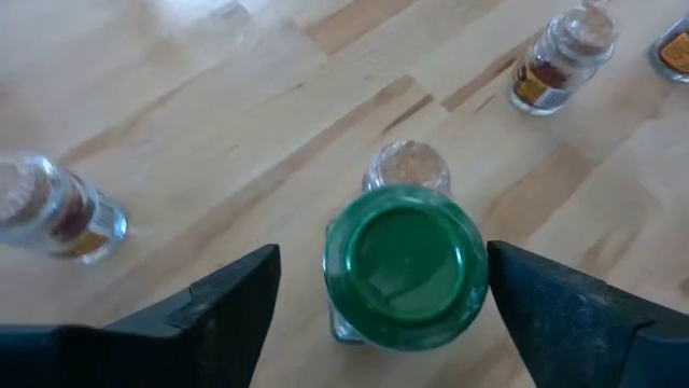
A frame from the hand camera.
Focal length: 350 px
Straight-line range from the fingertips to the green-lidded spice jar located at 405,266: 1.7 centimetres.
